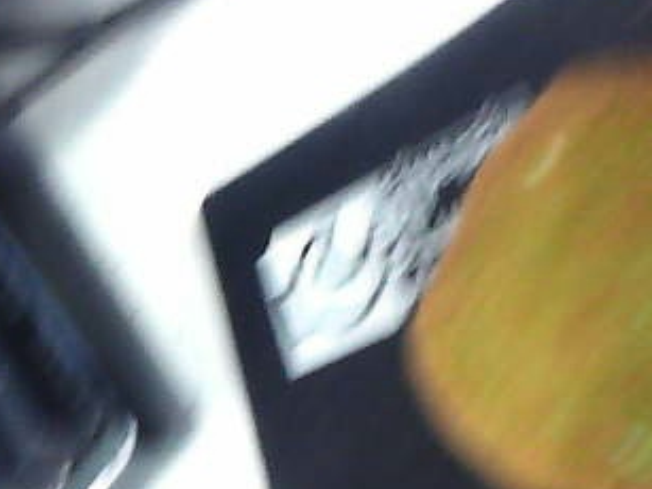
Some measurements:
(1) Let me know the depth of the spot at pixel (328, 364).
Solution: Its depth is about 0.219 m.
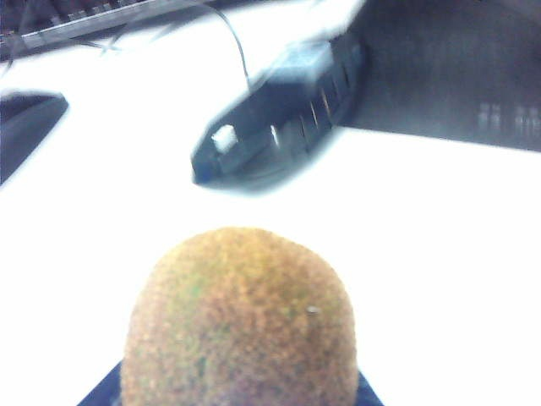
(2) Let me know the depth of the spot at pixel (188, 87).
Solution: Its depth is about 0.276 m.
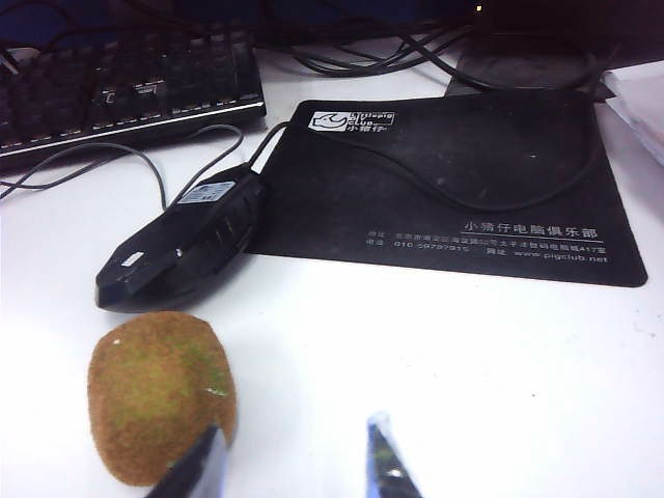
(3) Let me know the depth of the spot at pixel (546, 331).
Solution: Its depth is about 0.237 m.
